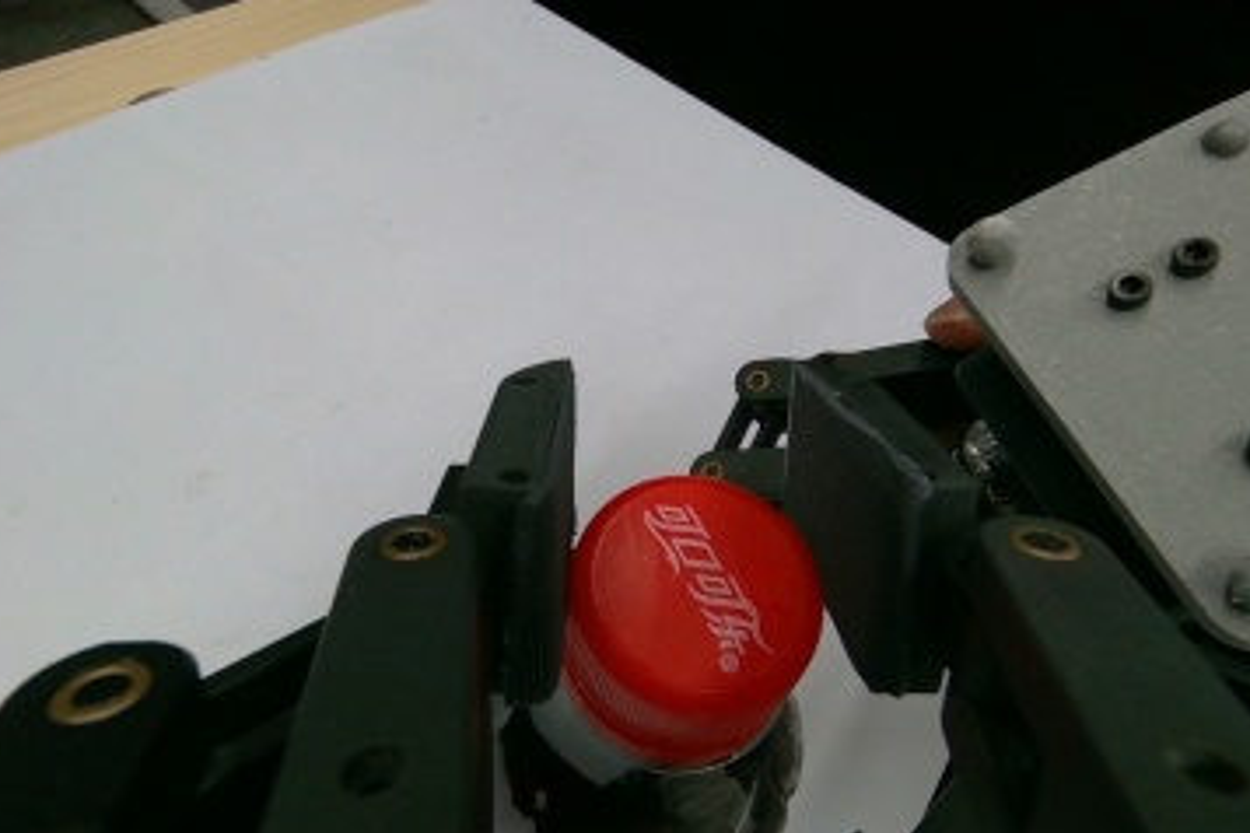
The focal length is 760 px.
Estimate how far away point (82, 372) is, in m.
0.302
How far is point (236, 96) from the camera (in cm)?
42.0
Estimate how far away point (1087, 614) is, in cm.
6.4
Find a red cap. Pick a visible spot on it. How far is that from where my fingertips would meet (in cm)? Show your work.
Where the fingertips would meet: pixel (699, 463), depth ~ 11.2 cm
Red cap: pixel (695, 586), depth ~ 8.9 cm
Forward = object depth - fingertip depth = 8.9 - 11.2 = -2.3 cm
Right of the fingertips ~ -0.3 cm
Down from the fingertips ~ 1.3 cm
Straight-line distance = sqrt(forward**2 + right**2 + down**2) = sqrt((-2.3)**2 + (-0.3)**2 + 1.3**2) = 2.7 cm
